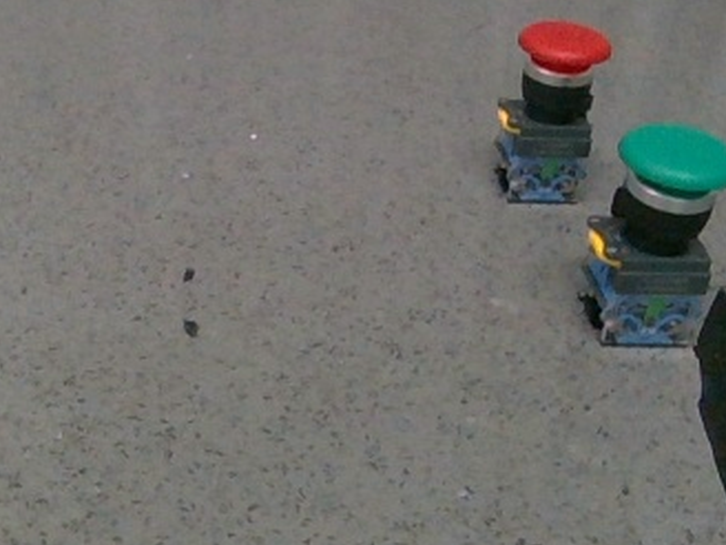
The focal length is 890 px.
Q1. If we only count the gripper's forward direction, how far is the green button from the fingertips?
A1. 17.4cm

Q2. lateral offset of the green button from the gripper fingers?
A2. Right by 13.7cm

